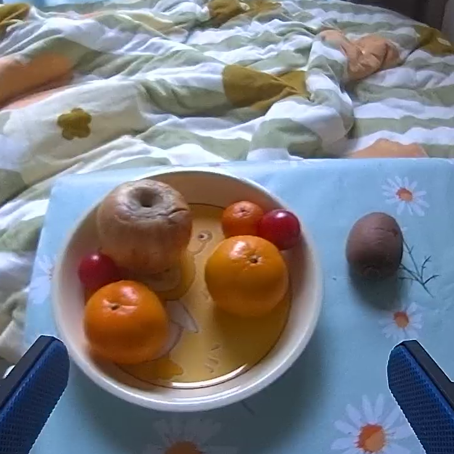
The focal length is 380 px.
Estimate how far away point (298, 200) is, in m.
0.350
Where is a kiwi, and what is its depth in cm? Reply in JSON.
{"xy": [374, 245], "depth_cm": 28.3}
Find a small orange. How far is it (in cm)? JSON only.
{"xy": [124, 321], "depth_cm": 22.5}
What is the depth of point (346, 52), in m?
0.798
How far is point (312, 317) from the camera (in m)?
0.246
